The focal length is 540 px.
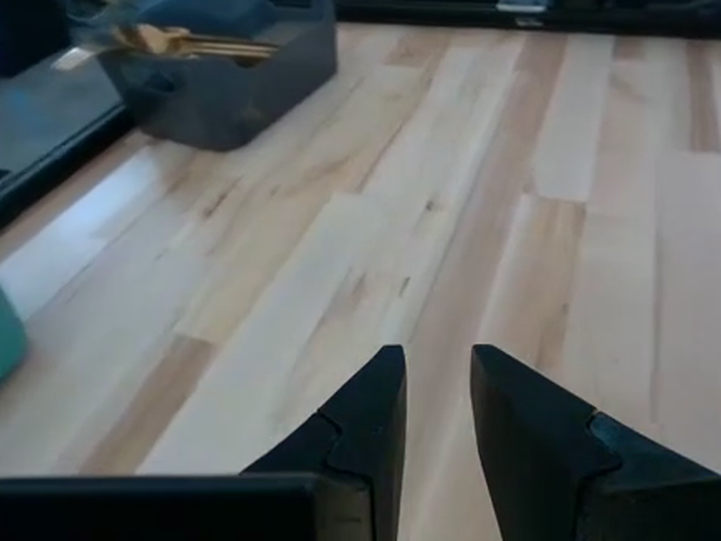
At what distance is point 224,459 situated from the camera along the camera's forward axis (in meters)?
0.250

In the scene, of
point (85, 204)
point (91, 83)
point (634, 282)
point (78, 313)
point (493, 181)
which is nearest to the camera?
point (634, 282)

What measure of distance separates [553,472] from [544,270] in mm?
263

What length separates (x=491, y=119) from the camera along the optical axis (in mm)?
443

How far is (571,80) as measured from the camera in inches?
18.79

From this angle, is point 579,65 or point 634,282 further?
point 579,65

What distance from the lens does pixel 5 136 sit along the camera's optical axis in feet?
7.762

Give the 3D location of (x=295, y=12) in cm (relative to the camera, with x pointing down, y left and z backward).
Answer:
(-25.9, 6.5, -54.4)

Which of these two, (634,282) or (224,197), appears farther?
(224,197)

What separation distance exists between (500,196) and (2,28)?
3.289 m

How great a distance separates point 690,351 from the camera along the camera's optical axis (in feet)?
0.848

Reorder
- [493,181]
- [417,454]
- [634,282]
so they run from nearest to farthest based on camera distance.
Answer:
[417,454]
[634,282]
[493,181]

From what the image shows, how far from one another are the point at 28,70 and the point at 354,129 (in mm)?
3156

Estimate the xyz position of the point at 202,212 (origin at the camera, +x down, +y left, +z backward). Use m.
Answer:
(-0.042, 0.114, -0.395)

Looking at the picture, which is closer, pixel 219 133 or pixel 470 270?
pixel 470 270

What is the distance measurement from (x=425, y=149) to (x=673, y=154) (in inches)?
7.18

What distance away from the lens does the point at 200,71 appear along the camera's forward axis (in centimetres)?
40.6

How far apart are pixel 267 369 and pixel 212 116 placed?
237mm

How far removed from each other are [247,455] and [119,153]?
1.076 ft

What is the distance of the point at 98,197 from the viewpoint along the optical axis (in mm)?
425

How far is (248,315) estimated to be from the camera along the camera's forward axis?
314 mm

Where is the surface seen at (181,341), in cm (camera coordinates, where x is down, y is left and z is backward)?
(4.0, 10.1, -30.7)

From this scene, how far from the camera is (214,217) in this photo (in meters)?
0.388
